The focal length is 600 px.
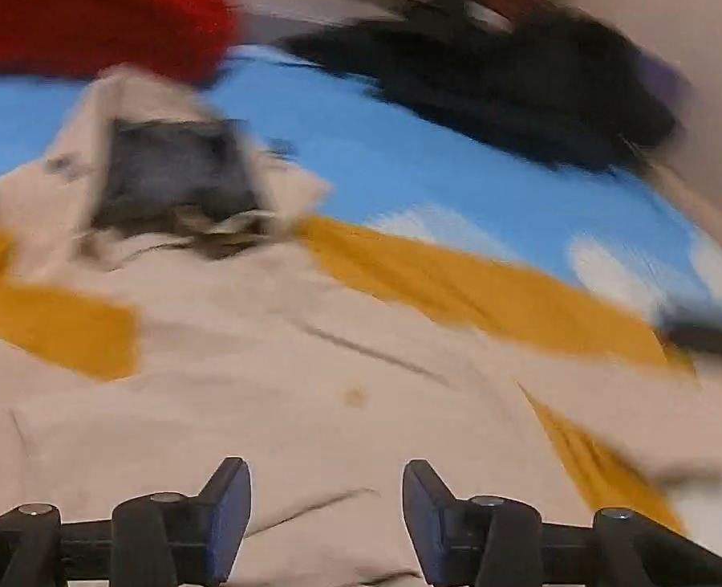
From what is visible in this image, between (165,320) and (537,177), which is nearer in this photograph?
(165,320)

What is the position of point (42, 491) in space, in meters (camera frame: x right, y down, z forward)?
(-0.151, 0.092, 0.242)

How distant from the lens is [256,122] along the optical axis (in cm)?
68.4

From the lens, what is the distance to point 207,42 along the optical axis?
2.214ft

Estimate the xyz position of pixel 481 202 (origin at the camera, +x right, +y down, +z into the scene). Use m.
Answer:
(0.147, -0.111, 0.709)

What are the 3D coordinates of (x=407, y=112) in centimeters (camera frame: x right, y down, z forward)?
(7.5, -28.6, 90.8)

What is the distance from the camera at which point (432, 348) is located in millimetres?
439

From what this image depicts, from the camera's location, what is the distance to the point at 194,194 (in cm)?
42.9

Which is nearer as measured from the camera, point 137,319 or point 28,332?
point 28,332

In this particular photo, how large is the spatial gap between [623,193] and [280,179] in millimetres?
747

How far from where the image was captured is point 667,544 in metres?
0.08

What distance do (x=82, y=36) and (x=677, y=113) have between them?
1389mm

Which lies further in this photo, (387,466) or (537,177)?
(537,177)

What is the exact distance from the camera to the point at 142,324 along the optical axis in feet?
1.14

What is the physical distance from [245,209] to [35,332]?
0.614 ft

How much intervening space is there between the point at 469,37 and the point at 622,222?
16.66 inches

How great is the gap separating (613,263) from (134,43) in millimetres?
655

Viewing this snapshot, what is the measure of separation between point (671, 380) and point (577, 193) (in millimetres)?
434

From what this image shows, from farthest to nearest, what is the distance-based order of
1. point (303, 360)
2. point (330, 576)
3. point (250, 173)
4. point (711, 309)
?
point (711, 309), point (250, 173), point (303, 360), point (330, 576)

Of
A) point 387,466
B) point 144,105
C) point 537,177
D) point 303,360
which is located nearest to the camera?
point 387,466

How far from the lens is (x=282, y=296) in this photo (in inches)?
16.45

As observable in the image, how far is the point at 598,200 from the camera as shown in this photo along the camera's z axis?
0.89 m

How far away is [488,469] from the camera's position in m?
0.36
